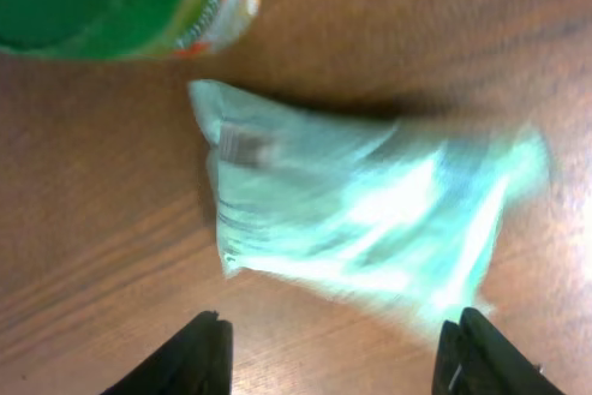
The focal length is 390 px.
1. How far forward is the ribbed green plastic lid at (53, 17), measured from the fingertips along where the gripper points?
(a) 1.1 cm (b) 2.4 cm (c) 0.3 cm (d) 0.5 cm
b
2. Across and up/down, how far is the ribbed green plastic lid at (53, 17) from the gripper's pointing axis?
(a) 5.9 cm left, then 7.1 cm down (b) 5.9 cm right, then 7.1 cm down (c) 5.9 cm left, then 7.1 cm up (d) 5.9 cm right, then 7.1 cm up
c
